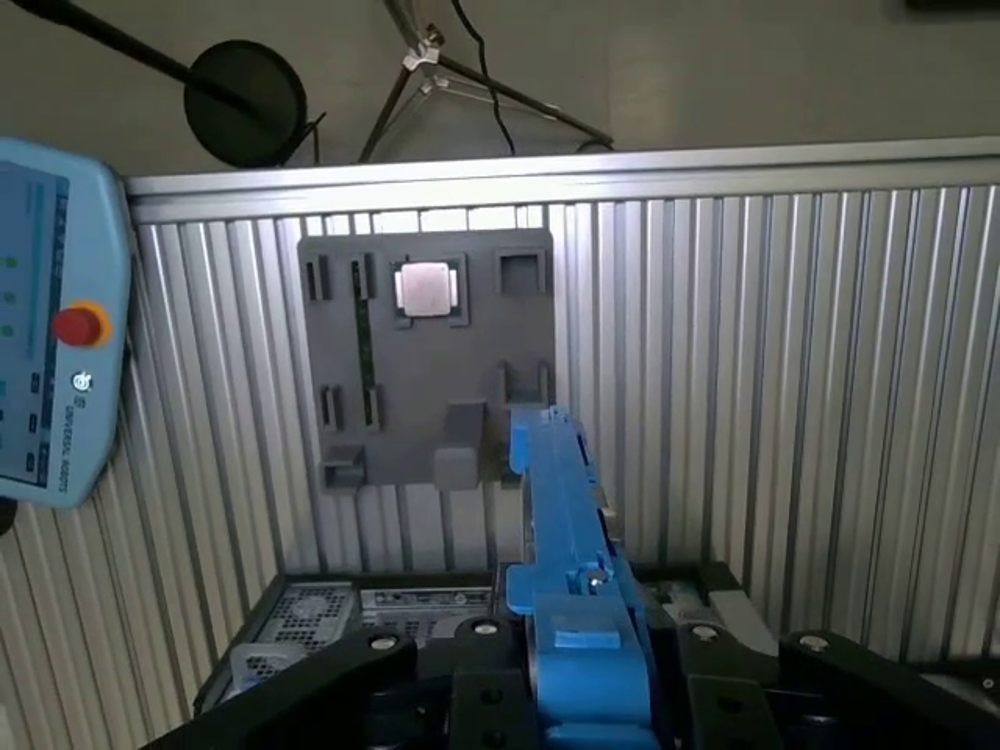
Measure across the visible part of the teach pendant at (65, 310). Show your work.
Physical size ≈ 28.5 cm
Opposite edges: (65, 152), (65, 507)
Apparent size = 507 - 152 = 355 px
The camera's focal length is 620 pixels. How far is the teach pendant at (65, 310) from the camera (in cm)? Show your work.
Depth = focal length · physical size / apparent size = 620 · 28.5 / 355 = 49.8 cm
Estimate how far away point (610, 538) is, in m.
0.163
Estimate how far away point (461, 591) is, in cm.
54.9
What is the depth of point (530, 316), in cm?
51.5
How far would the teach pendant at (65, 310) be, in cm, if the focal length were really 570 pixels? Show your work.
Depth = focal length · physical size / apparent size = 570 · 28.5 / 355 = 45.8 cm
